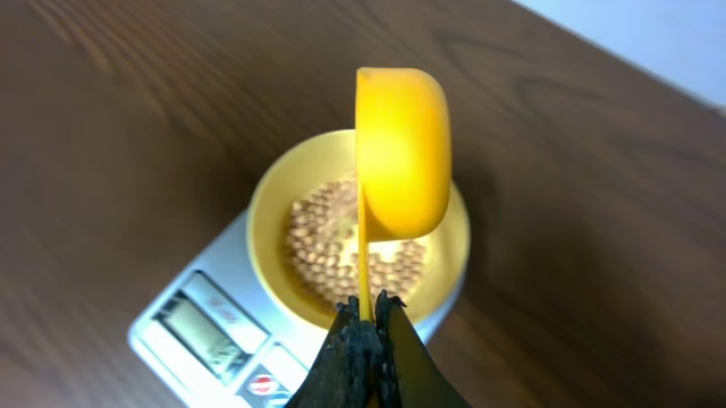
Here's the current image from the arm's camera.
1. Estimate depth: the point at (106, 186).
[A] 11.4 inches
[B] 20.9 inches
[A] 11.4 inches
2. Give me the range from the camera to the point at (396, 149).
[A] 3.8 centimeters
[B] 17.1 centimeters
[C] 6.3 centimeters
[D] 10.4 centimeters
[D] 10.4 centimeters
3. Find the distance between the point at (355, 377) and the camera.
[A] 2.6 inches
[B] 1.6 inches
[A] 2.6 inches
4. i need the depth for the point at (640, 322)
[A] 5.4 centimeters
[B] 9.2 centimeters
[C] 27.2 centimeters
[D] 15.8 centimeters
[C] 27.2 centimeters
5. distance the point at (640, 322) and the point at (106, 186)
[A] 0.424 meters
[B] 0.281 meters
[A] 0.424 meters
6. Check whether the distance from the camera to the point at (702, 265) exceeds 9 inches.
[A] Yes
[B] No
[A] Yes
